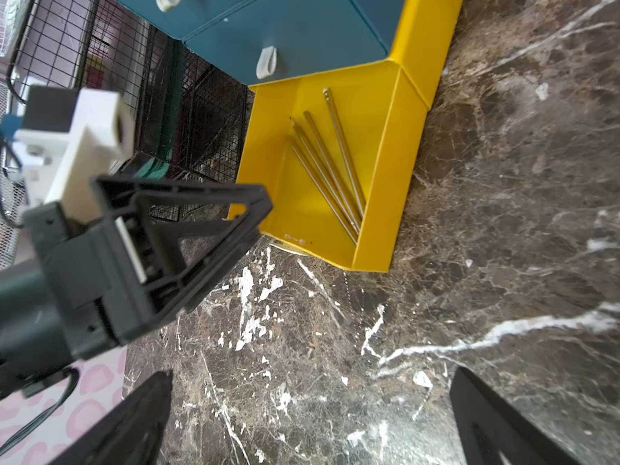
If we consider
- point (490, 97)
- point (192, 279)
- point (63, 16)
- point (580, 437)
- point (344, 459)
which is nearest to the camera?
point (192, 279)

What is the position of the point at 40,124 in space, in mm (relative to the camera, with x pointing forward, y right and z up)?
(146, -147, 55)

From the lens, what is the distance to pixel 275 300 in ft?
1.099

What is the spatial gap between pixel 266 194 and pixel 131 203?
63 mm

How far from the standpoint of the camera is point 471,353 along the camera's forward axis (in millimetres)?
195

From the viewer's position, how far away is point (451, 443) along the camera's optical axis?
19.5 centimetres

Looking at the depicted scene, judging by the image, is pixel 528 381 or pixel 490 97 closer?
pixel 528 381

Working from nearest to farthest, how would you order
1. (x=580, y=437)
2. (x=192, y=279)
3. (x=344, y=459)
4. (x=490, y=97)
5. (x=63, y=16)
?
(x=192, y=279) → (x=580, y=437) → (x=490, y=97) → (x=344, y=459) → (x=63, y=16)

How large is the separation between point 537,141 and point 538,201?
0.039m

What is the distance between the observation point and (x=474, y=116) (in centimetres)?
21.8

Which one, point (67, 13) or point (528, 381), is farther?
point (67, 13)

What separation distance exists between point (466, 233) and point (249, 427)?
1.029 ft

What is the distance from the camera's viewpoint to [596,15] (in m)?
0.178

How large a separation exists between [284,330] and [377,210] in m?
0.183

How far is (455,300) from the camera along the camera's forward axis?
0.208 m

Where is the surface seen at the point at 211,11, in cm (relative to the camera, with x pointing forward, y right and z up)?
(19.4, -7.1, 14.7)

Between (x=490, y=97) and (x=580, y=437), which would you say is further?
(x=490, y=97)

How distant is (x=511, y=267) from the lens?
18.8 centimetres

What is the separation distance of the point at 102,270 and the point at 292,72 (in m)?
0.209

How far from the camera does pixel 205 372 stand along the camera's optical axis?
0.412 metres

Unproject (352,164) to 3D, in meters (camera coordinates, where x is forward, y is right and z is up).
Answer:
(0.285, 0.043, 0.066)

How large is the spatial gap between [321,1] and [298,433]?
1.110ft

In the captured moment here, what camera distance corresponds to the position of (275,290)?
33.8 cm
